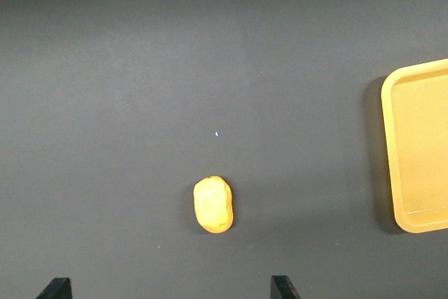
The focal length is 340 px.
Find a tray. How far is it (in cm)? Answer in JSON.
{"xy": [425, 96], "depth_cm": 53.5}
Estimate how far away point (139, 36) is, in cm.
54.1
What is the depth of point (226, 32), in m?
0.54
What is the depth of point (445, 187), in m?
0.55
